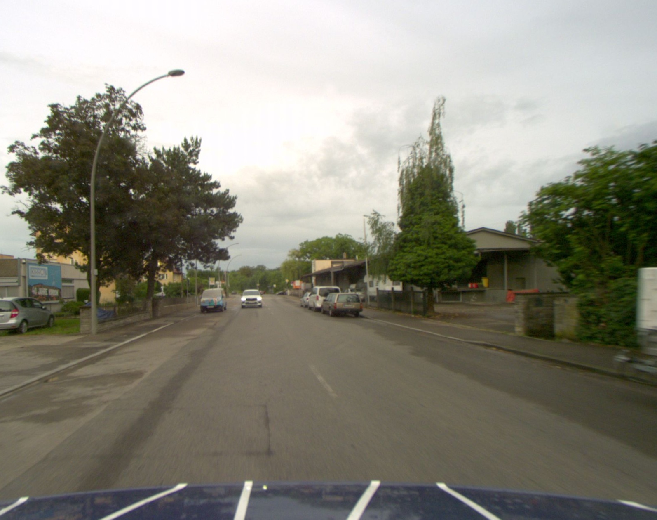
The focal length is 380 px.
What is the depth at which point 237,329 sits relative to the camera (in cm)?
1554

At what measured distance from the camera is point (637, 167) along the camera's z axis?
12.2m

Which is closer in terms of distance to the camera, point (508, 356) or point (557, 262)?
point (508, 356)

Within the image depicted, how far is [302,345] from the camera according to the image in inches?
440

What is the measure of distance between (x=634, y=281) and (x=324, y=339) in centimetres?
822

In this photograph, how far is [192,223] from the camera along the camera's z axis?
2217 cm

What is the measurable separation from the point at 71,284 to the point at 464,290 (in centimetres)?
3656

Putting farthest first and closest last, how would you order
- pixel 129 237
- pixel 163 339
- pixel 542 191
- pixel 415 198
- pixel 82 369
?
pixel 415 198, pixel 129 237, pixel 542 191, pixel 163 339, pixel 82 369

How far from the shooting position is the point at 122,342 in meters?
11.6

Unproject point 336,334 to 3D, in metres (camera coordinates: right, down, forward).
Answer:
(0.15, 2.78, 14.02)

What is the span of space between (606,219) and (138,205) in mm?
16901

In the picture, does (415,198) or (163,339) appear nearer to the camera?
(163,339)

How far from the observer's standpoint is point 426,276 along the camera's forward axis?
798 inches

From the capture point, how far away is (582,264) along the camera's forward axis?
1298 centimetres

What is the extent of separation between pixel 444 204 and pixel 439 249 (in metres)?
2.47

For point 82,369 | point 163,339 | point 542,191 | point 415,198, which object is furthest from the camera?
point 415,198

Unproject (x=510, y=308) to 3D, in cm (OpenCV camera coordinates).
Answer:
(1249, 361, 3024)

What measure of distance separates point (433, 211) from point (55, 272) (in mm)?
29215

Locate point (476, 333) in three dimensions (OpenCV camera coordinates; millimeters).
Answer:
(5097, 2727, 14898)

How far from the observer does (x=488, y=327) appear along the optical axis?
1639 centimetres

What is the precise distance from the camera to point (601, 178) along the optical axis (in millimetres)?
12339

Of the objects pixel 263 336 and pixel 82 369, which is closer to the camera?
pixel 82 369

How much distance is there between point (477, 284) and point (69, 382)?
36.2 metres
